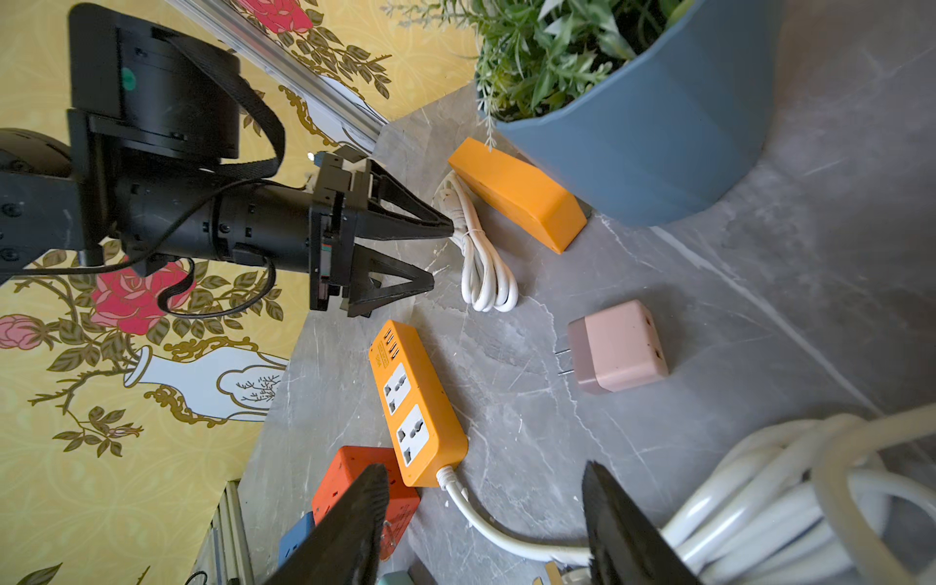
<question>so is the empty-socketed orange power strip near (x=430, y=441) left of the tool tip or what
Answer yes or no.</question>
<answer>yes</answer>
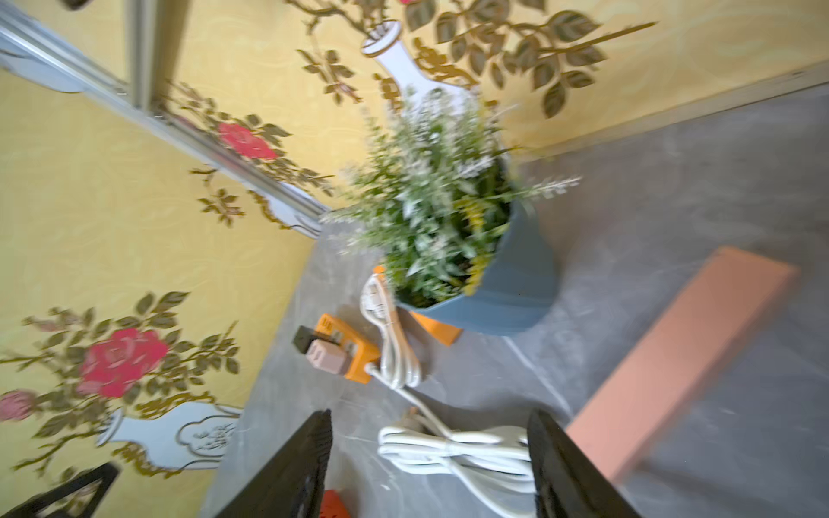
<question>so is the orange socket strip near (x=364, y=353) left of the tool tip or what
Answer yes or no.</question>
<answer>yes</answer>
